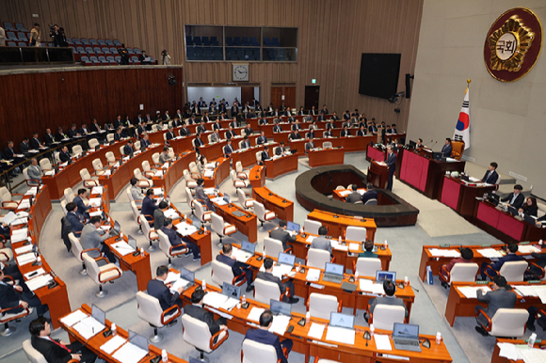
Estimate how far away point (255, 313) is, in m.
5.783
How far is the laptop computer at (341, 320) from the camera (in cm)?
544.9
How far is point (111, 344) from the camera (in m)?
5.160
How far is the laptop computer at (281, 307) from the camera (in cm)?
569.9
